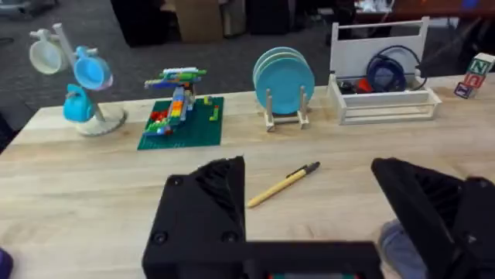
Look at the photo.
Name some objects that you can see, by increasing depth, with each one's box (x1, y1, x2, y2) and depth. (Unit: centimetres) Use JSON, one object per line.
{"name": "gray fabric object", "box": [379, 220, 427, 279], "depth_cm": 33.1}
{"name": "yellow pen", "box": [248, 162, 320, 208], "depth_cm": 46.4}
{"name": "white mug tree", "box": [29, 23, 126, 136], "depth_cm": 50.5}
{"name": "white mug", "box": [29, 29, 69, 74], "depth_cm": 50.8}
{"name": "blue mug", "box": [73, 46, 112, 90], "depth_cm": 52.5}
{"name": "colorful toy brick model", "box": [454, 53, 495, 99], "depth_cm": 53.5}
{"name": "wooden letter block", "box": [467, 53, 495, 75], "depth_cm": 53.5}
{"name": "blue mug", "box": [63, 84, 94, 122], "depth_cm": 53.6}
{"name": "blue plate", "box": [256, 58, 315, 114], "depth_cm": 53.9}
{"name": "colorful toy brick model", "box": [144, 67, 207, 136], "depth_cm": 54.4}
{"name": "blue plate", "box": [253, 46, 306, 78], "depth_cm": 55.0}
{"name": "wooden letter block", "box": [463, 73, 486, 88], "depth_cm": 56.1}
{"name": "green building block baseplate", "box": [138, 97, 224, 150], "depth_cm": 57.0}
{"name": "coiled dark blue cable", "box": [367, 45, 427, 92], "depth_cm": 58.0}
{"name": "white wooden caddy", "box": [327, 17, 442, 125], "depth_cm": 58.2}
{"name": "wooden letter block", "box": [454, 82, 473, 99], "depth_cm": 58.8}

